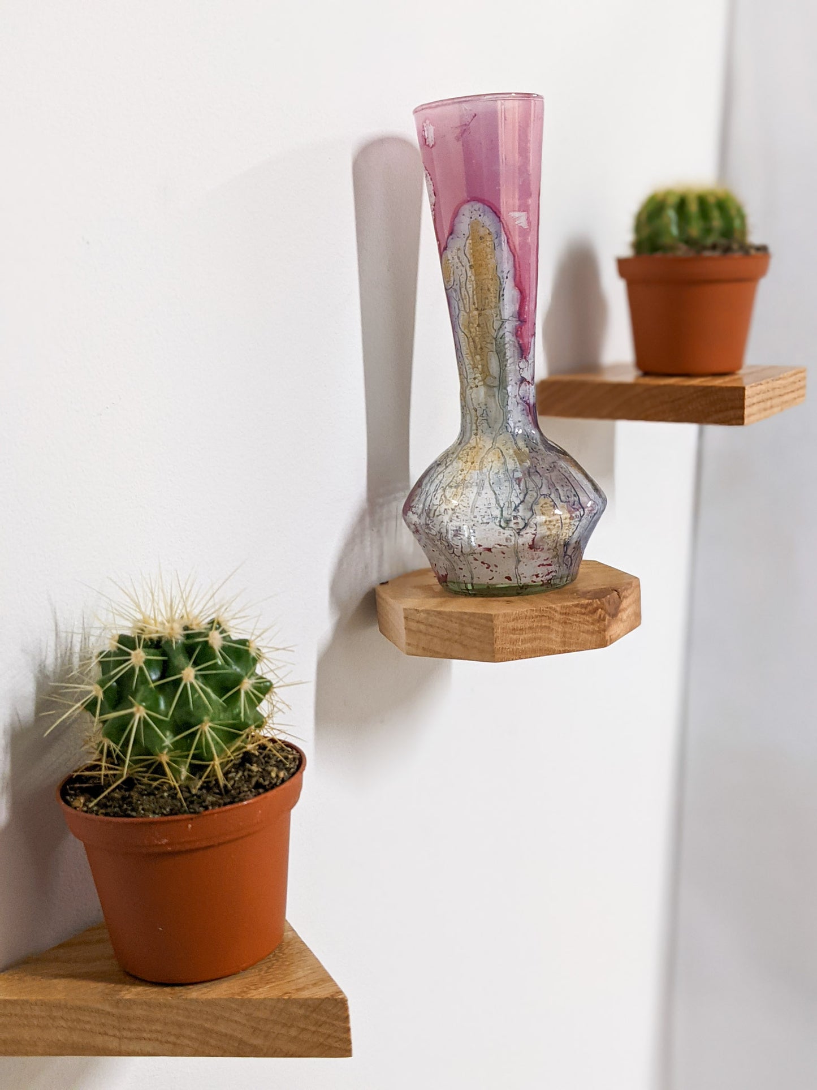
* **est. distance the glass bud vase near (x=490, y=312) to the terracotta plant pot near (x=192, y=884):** 265 mm
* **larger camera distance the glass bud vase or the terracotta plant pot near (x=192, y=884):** the glass bud vase
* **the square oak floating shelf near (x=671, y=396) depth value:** 774 mm
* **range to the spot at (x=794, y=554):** 951 mm
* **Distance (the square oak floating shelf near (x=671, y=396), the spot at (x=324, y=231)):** 205 mm
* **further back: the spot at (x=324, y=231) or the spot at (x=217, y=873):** the spot at (x=324, y=231)
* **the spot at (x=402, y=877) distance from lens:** 745 mm
